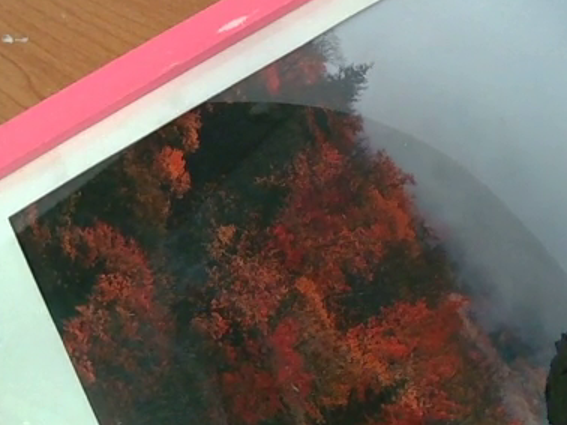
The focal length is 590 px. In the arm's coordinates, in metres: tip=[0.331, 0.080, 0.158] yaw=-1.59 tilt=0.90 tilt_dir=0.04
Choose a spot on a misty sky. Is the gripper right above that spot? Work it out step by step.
Misty sky: at (533, 60)
Where the gripper would land: (295, 385)
Offset right in the picture ≈ 0.110 m
Offset up in the picture ≈ 0.134 m
Picture right, in the arm's axes = (cos(yaw), sin(yaw)) = (cos(-1.59), sin(-1.59)) = (-0.019, -1.000)
Picture up, in the arm's axes = (-sin(yaw), cos(yaw)) = (1.000, -0.019)
Move = offset right * picture right + offset up * picture up = 0.110 * (-0.019, -1.000) + 0.134 * (1.000, -0.019) = (0.132, -0.113) m
Target = tip + move = (0.331, 0.080) + (0.132, -0.113) = (0.463, -0.033) m
Length of the move = sqrt(0.132^2 + (-0.113)^2) = 0.174 m
Lined up (within 0.02 m)? 0.174 >= 0.02, so no
